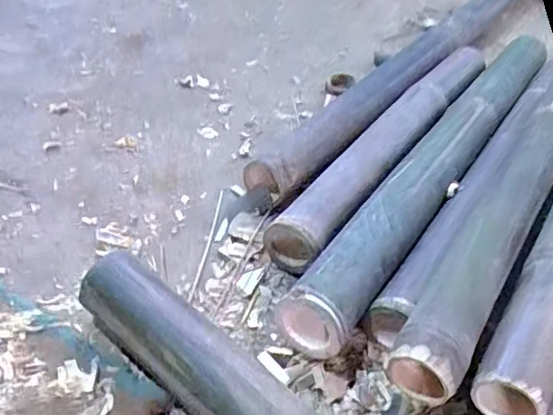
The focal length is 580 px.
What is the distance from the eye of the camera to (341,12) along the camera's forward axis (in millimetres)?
1217

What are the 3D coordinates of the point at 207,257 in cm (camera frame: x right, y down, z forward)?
(-8.6, 6.3, 71.5)

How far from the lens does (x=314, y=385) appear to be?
1.997ft

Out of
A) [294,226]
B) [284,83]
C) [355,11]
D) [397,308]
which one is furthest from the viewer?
[355,11]

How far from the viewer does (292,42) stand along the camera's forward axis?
107.3 centimetres

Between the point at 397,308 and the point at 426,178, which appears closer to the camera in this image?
the point at 397,308

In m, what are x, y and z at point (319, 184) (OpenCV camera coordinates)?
(0.055, -0.030, 0.741)

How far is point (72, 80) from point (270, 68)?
33.7 centimetres

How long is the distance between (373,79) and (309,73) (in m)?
0.14

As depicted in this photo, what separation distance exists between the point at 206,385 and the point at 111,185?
0.36 meters

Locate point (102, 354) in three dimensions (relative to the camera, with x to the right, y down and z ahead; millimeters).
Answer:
(-183, 156, 608)

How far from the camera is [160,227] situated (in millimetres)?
746

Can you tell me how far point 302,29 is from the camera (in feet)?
3.66

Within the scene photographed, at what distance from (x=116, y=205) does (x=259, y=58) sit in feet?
1.45

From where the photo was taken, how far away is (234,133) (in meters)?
0.91

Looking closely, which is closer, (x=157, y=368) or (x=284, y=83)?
(x=157, y=368)

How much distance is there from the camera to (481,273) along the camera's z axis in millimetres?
578

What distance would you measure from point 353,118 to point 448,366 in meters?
0.44

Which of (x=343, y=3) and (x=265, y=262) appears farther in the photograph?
(x=343, y=3)

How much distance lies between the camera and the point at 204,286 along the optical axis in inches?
27.03

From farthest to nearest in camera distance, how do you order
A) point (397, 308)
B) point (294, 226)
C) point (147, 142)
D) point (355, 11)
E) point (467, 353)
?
1. point (355, 11)
2. point (147, 142)
3. point (294, 226)
4. point (397, 308)
5. point (467, 353)

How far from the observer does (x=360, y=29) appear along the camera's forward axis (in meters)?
1.20

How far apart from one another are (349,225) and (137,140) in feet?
1.18
